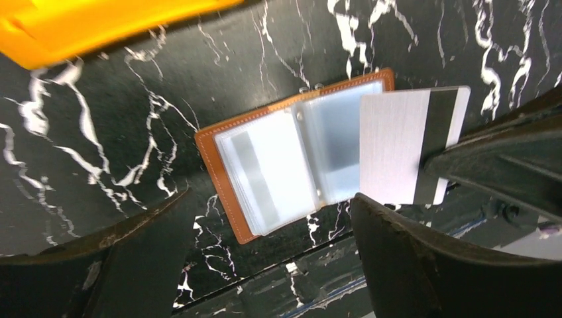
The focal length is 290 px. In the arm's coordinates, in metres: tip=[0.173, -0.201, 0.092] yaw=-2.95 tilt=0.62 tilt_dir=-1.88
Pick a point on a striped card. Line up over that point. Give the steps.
Striped card: pixel (410, 122)
Where the gripper would land: (240, 155)
Gap right in the picture ≈ 0.083 m
Gap up in the picture ≈ 0.034 m
Picture right, in the arm's axes = (cos(yaw), sin(yaw)) = (cos(-2.95), sin(-2.95)) = (-0.982, -0.190)
Picture up, in the arm's axes = (-sin(yaw), cos(yaw)) = (0.190, -0.982)
Move = gap right · picture right + gap up · picture up = 0.083 · (-0.982, -0.190) + 0.034 · (0.190, -0.982) = (-0.075, -0.049) m
Goal = tip + move = (0.173, -0.201) + (-0.075, -0.049) = (0.098, -0.250) m
Length of the move = √((-0.075)² + (-0.049)²) = 0.090 m
Lined up before the move (within 0.02 m)? 0.090 ≥ 0.02, so no
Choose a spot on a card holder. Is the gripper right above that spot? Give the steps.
Card holder: pixel (280, 152)
Where the gripper would land: (240, 155)
Gap right in the picture ≈ 0.030 m
Gap up in the picture ≈ -0.001 m
Picture right, in the arm's axes = (cos(yaw), sin(yaw)) = (cos(-2.95), sin(-2.95)) = (-0.982, -0.190)
Picture up, in the arm's axes = (-sin(yaw), cos(yaw)) = (0.190, -0.982)
Move = gap right · picture right + gap up · picture up = 0.030 · (-0.982, -0.190) + (-0.001) · (0.190, -0.982) = (-0.030, -0.005) m
Goal = tip + move = (0.173, -0.201) + (-0.030, -0.005) = (0.143, -0.206) m
Length of the move = √((-0.030)² + (-0.005)²) = 0.030 m
Lined up (within 0.02 m)? 0.030 ≥ 0.02, so no
